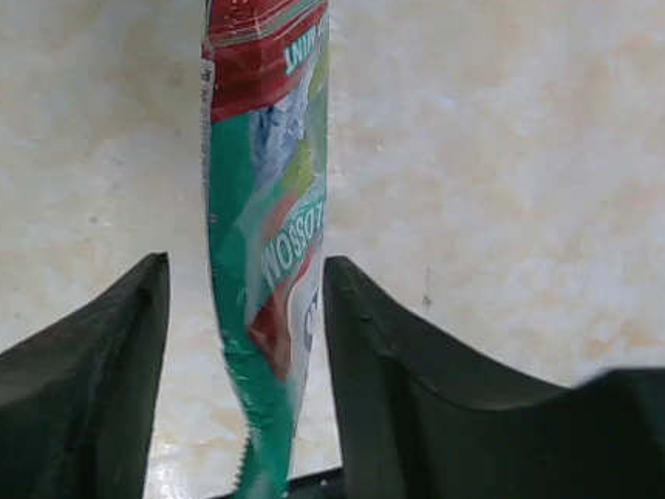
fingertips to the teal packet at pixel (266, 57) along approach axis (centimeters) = 1.8
